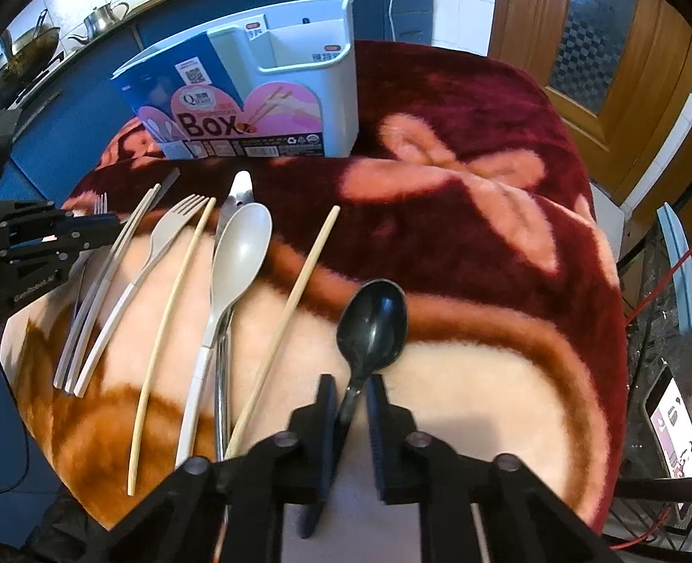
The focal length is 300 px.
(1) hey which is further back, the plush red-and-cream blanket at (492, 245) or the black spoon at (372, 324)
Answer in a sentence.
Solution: Between the plush red-and-cream blanket at (492, 245) and the black spoon at (372, 324), the more distant from the lens is the plush red-and-cream blanket.
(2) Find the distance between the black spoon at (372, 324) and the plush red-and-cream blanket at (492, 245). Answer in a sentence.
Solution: The straight-line distance between the black spoon at (372, 324) and the plush red-and-cream blanket at (492, 245) is 8.4 centimetres.
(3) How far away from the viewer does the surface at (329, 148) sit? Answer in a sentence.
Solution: From where the picture was taken, the surface at (329, 148) is about 19.8 centimetres away.
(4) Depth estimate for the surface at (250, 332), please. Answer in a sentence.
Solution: From where the picture was taken, the surface at (250, 332) is about 13.8 centimetres away.
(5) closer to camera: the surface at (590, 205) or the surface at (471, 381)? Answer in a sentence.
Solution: From the camera's viewpoint, the closer of the surface at (590, 205) and the surface at (471, 381) is the surface at (471, 381).
